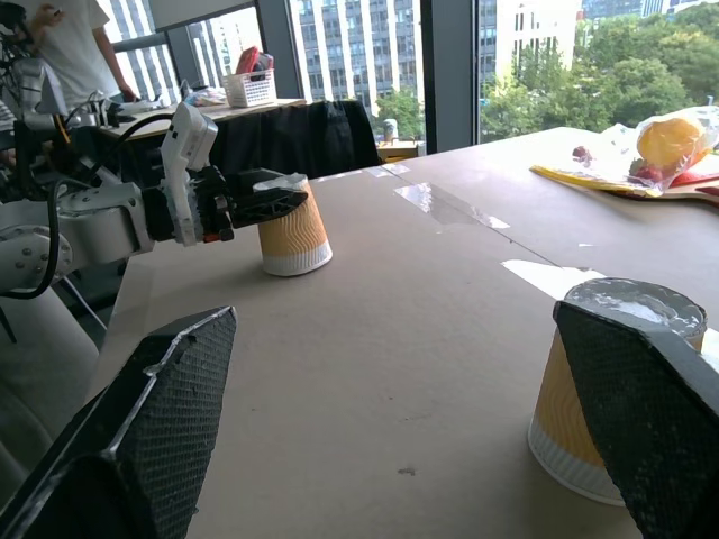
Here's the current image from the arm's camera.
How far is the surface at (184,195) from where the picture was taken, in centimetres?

37.2 cm

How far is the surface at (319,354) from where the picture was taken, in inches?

13.0 in

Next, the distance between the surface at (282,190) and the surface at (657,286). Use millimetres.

299 mm

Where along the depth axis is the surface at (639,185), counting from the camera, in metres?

0.494 m

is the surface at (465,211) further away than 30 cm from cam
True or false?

true

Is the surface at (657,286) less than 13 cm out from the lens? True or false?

false

